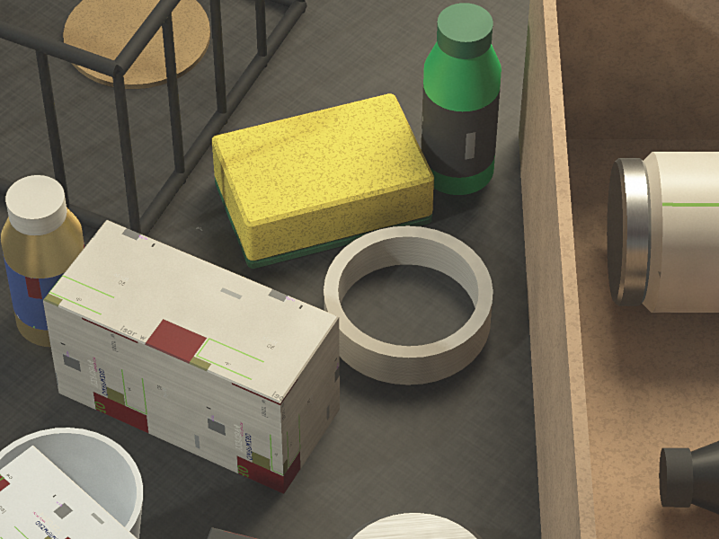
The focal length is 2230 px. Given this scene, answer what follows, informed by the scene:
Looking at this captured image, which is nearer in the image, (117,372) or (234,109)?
(117,372)

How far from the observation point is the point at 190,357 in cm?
110.1

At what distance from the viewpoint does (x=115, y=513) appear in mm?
1083

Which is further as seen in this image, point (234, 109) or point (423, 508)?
point (234, 109)

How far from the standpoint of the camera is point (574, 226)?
125.8 cm

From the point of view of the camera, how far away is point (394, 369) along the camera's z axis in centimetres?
118.1

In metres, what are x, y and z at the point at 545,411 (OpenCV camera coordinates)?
(0.093, 0.071, 1.112)

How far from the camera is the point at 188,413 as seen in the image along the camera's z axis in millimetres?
1134

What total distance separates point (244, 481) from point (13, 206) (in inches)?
7.27

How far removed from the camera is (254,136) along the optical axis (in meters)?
1.252

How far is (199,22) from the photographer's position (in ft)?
4.462

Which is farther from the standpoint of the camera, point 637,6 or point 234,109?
point 234,109

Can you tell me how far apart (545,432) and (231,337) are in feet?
0.537

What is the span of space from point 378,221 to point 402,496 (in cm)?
17.5

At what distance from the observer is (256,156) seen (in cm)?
124.2

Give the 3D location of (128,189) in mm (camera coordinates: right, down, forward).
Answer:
(-126, -44, 1213)

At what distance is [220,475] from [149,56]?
30.6cm
